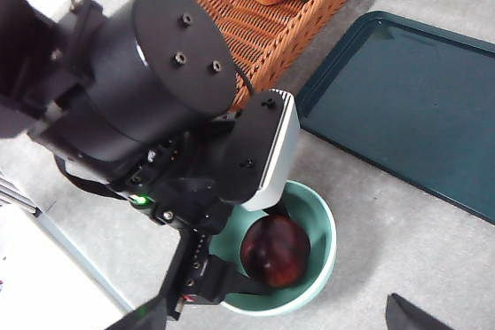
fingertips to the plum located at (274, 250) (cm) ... 18.9
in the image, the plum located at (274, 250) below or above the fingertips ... above
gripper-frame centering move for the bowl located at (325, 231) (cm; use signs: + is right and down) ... (4.0, 6.2)
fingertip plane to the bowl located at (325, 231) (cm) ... 19.5
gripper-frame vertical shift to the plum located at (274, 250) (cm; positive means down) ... 6.9
